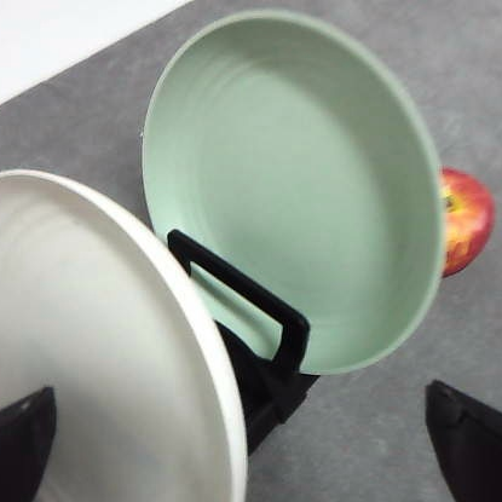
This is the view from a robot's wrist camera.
Which way, left or right, should you tell someone standing behind the camera and facing the same way to turn so the apple is straight ahead?
right

If a pan meant to centre the apple went the right way but far too far, which edge of the view would the apple drift toward, right or left?
left

